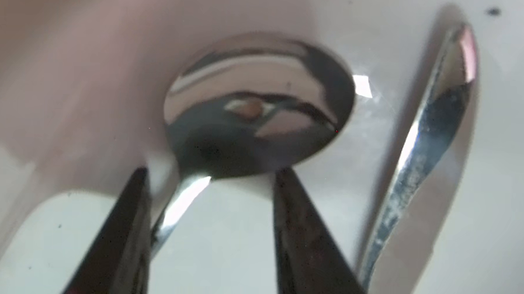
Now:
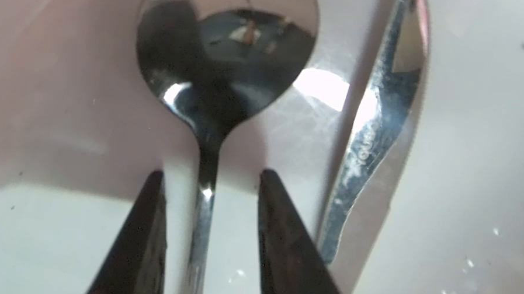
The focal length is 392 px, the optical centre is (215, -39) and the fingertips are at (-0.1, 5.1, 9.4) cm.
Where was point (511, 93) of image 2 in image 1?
out of view
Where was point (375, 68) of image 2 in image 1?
[420, 110]
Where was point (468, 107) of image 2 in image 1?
[518, 151]
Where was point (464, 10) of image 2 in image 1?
[516, 54]
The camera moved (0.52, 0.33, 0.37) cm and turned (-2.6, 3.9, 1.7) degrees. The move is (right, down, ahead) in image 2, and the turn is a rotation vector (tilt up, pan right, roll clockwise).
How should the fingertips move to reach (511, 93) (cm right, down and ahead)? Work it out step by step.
Same point in image 1: out of view, so can't triangulate
Depth by eye ≈ 9.3 cm
Right of the camera ≈ 7.1 cm
Down from the camera ≈ 2.9 cm
From the fingertips = (right, down, depth) - fingertips = (7.1, 2.9, 9.3) - (-0.1, 5.1, 9.4) = (7.2, -2.2, -0.1) cm
Would closing now pinch that exact spot? no
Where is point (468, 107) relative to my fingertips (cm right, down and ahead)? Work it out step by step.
Same point in image 1: (518, 151)
Lens distortion: small
With the camera's turn undone = (518, 151) rotated by (2.6, -3.9, -1.7) degrees = (477, 113)
Parallax in x = 477 - 468 = 9 px, too small to triangulate
Depth by eye ≈ 9.3 cm
Right of the camera ≈ 6.1 cm
Down from the camera ≈ 3.2 cm
From the fingertips = (right, down, depth) - fingertips = (6.1, 3.2, 9.3) - (-0.1, 5.1, 9.4) = (6.2, -1.9, -0.1) cm
Would closing now pinch that exact spot? no
